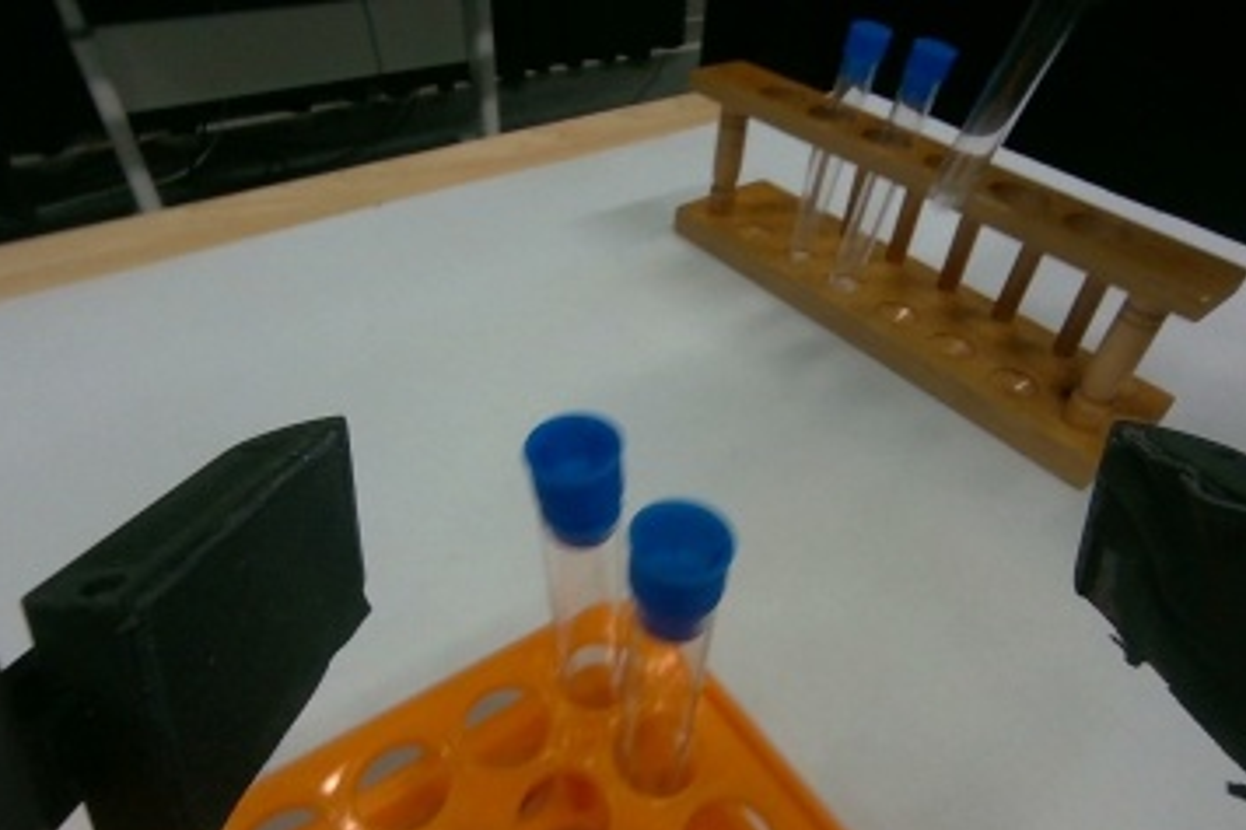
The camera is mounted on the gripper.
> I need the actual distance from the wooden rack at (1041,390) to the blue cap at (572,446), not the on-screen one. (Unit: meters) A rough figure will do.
~0.25 meters.
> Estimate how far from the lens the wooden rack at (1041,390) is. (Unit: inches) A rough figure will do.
~12 inches.
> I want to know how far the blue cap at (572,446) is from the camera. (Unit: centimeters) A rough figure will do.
~13 centimeters.
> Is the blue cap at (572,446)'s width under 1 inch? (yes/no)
Yes.
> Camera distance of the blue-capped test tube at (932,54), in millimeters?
~287 millimeters.
